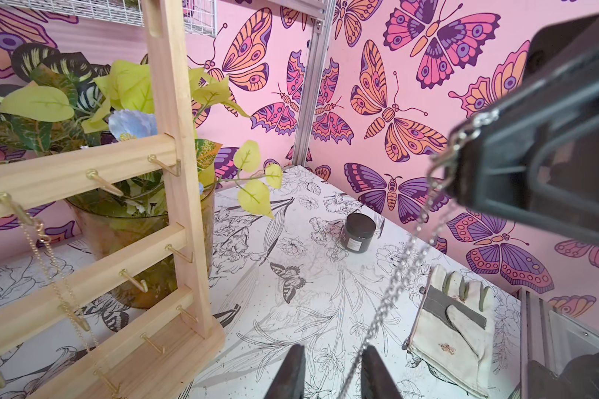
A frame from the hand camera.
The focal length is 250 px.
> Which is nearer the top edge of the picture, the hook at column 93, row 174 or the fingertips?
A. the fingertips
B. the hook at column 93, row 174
B
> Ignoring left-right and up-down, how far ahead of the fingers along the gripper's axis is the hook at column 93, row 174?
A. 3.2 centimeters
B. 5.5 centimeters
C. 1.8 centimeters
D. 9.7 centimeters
D
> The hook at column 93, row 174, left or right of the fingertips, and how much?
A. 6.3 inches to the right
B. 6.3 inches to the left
B
